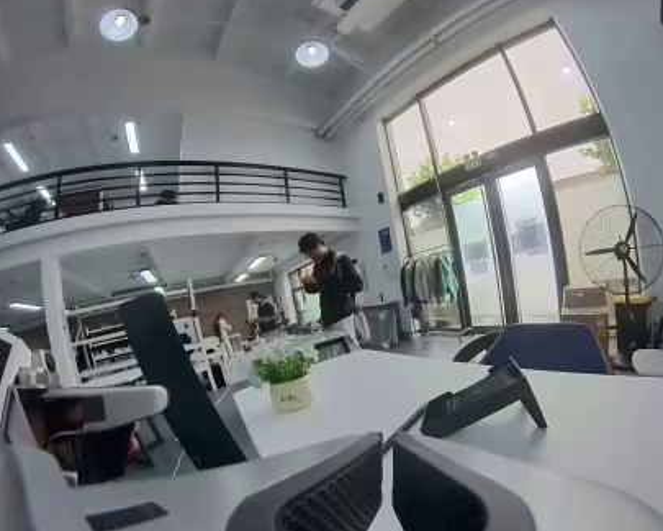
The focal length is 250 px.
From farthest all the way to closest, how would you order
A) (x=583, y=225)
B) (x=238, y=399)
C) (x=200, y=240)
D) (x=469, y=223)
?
(x=200, y=240) → (x=469, y=223) → (x=583, y=225) → (x=238, y=399)

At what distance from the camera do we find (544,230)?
251.2cm

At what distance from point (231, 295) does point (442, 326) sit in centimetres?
518.1

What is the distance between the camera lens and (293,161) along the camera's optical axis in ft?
16.876

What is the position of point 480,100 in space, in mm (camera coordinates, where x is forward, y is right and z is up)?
(3176, 2128, 2695)

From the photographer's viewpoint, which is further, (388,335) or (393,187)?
(393,187)

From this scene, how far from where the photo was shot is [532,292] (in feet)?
8.640

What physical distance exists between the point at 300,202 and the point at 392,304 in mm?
2675

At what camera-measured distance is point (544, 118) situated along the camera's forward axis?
2.395 metres

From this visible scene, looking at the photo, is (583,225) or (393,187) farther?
(393,187)

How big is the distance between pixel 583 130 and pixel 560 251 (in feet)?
5.274

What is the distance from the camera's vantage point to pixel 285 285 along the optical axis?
6380 millimetres

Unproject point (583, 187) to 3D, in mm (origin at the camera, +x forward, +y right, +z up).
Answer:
(2067, 2952, 1139)

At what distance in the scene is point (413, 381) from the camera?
59.4cm

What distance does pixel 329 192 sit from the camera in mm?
5435

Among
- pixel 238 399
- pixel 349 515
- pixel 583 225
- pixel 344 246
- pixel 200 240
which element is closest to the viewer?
pixel 349 515

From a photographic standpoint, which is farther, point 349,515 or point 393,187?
point 393,187

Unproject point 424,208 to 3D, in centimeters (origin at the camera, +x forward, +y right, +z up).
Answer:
(418.0, 159.5, 103.8)

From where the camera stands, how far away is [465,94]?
3391 millimetres

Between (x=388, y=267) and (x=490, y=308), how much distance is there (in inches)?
78.38

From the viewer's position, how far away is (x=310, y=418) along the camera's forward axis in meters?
0.509

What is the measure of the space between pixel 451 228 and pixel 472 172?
92.3cm

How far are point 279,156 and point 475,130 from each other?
3605 millimetres
